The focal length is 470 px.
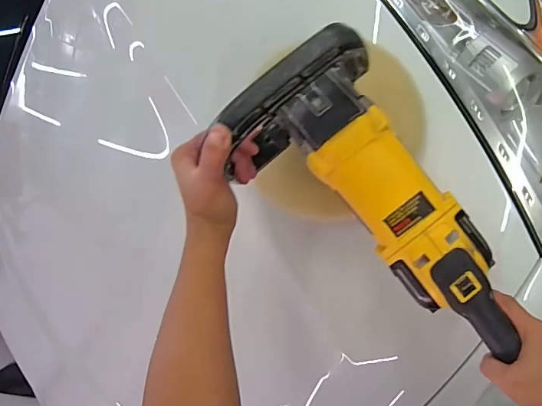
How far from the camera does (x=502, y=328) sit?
392mm

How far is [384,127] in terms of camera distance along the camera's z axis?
421 mm

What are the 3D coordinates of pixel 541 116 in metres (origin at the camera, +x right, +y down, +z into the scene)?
(0.381, -0.137, 0.591)

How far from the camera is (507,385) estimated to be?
0.374 meters

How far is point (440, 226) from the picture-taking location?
0.404m

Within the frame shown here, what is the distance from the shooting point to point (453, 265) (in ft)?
1.291

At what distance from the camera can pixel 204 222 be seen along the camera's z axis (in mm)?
421

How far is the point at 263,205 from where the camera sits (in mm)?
606

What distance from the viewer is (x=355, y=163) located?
0.423 meters

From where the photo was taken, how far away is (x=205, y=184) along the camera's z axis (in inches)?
15.79
